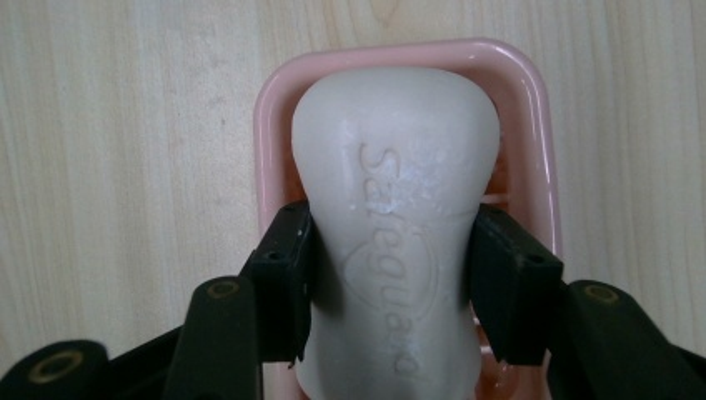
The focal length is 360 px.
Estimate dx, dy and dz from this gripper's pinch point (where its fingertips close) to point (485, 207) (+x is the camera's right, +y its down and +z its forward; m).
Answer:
(0.023, -0.005, -0.026)

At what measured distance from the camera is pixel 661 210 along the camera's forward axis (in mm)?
134

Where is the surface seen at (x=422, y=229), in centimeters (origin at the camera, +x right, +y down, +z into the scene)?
(1.4, 0.6, 7.3)

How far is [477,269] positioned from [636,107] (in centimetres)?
10.7

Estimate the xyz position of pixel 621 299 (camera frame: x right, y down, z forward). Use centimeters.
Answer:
(4.8, 1.8, 6.4)

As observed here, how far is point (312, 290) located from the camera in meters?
0.08

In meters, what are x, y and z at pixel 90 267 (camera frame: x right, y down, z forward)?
(-0.103, 0.027, 0.141)

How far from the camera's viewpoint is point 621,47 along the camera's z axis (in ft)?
0.44

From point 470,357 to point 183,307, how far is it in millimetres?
110

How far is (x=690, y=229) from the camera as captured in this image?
0.438ft

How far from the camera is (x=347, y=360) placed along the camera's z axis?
0.246 ft

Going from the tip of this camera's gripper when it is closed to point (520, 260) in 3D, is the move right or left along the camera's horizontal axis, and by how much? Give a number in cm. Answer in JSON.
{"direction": "right", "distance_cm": 2.2}

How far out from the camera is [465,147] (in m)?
0.07

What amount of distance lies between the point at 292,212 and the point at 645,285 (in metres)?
0.14

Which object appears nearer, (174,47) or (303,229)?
(303,229)

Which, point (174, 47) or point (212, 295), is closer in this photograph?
point (212, 295)

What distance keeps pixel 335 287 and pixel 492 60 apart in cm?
8.0

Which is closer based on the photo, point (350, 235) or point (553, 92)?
point (350, 235)

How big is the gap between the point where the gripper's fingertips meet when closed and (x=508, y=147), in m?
0.05

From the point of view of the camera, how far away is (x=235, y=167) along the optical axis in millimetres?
139

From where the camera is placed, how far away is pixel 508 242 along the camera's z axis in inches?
2.84

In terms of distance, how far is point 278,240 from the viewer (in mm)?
76

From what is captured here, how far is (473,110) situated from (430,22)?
77 mm

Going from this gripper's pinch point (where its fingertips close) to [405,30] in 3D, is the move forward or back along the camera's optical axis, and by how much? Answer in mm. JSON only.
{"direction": "forward", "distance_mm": 24}
